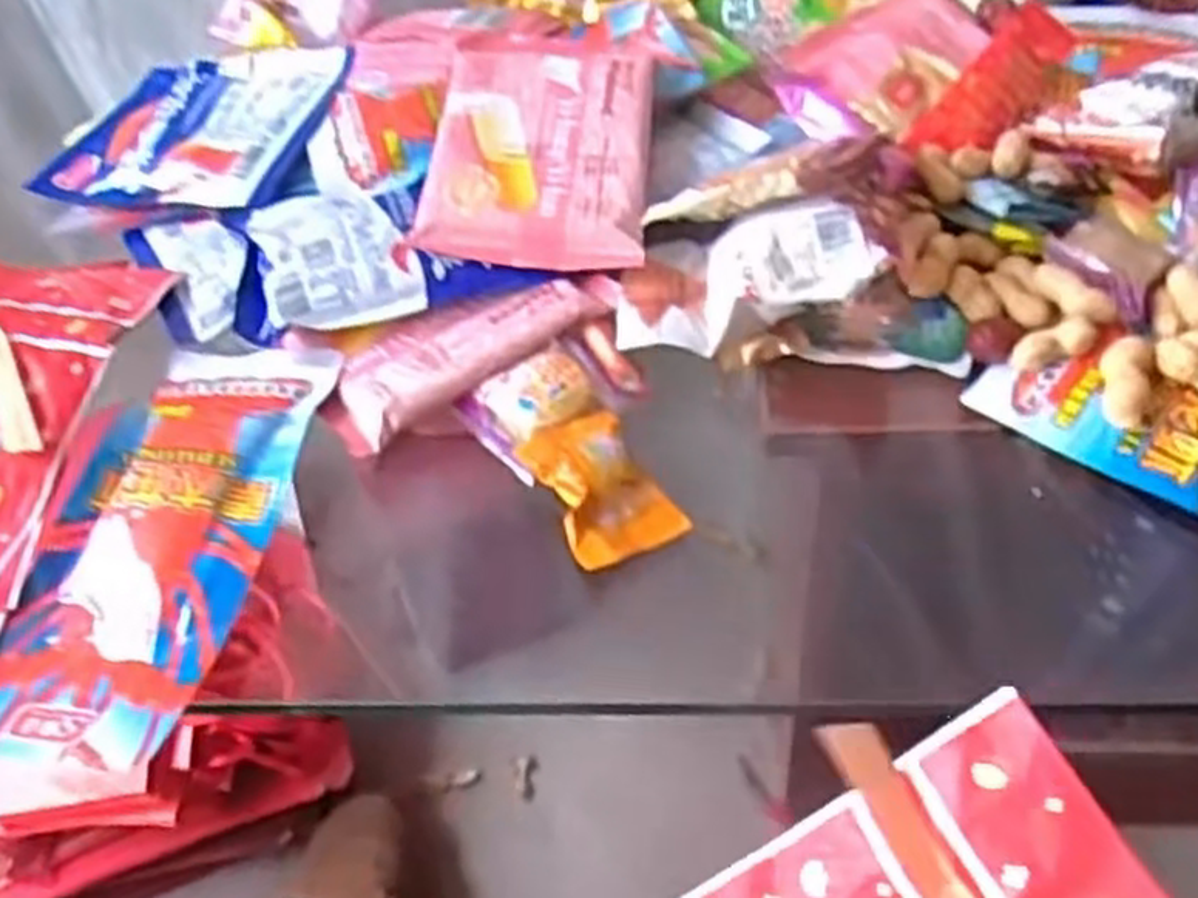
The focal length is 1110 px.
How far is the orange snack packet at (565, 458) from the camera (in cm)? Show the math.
Opposite edges: (510, 367), (630, 559)
Actual span ≈ 9.2 cm
Apparent span = √((630 - 510)² + (559 - 367)²) = 226 px
Depth = focal length · actual span / apparent span = 1110 · 9.2 / 226 = 45.2 cm
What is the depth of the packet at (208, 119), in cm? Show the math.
Opposite edges: (25, 187), (351, 50)
Actual span ≈ 19.4 cm
Apparent span = √((351 - 25)² + (187 - 50)²) = 354 px
Depth = focal length · actual span / apparent span = 1110 · 19.4 / 354 = 60.8 cm
